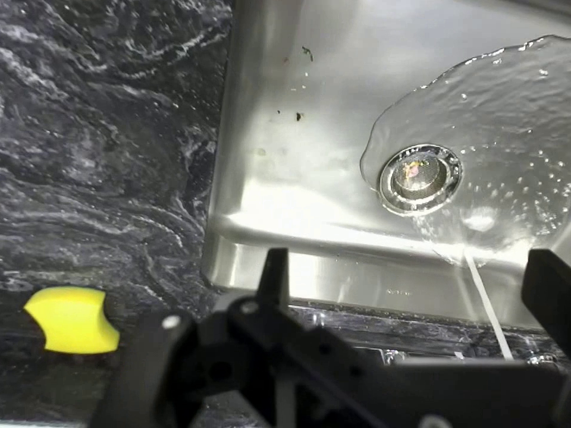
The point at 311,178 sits 584 millimetres from the camera.
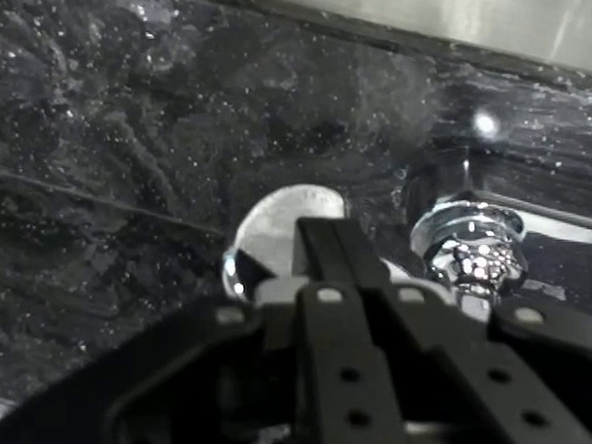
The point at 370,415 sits 93 millimetres from the camera.
